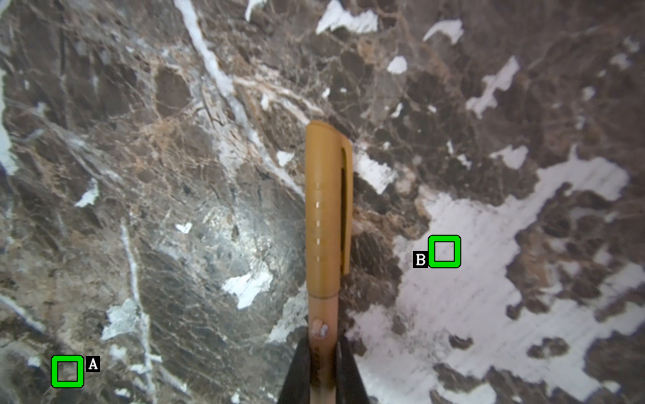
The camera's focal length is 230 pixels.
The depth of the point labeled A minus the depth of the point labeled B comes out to 3 centimetres.
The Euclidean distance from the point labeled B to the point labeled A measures 19 centimetres.
